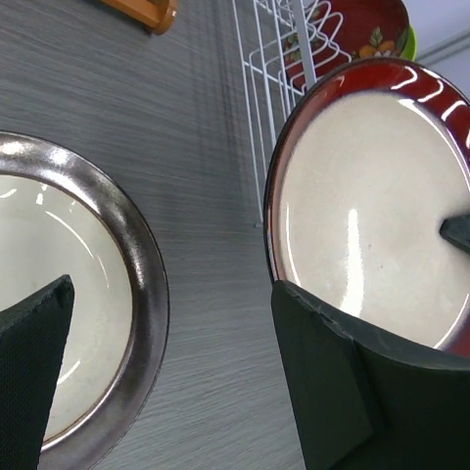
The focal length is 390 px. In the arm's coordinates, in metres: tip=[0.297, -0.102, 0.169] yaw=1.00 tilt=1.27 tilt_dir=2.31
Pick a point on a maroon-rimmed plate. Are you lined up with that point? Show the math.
Maroon-rimmed plate: at (386, 152)
Spot straight below the gripper: (33, 315)
Offset right in the picture ≈ 0.141 m
Offset up in the picture ≈ 0.094 m
Picture right, in the arm's axes = (cos(yaw), sin(yaw)) = (cos(1.00), sin(1.00)) = (0.540, 0.841)
Picture up, in the arm's axes = (-sin(yaw), cos(yaw)) = (-0.841, 0.540)
Move = offset right × picture right + offset up × picture up = 0.141 × (0.540, 0.841) + 0.094 × (-0.841, 0.540) = (-0.003, 0.169) m
Goal = tip + move = (0.297, -0.102) + (-0.003, 0.169) = (0.294, 0.067) m
Length of the move = √((-0.003)² + 0.169²) = 0.169 m
Lined up (within 0.02 m)? 0.169 ≥ 0.02, so no
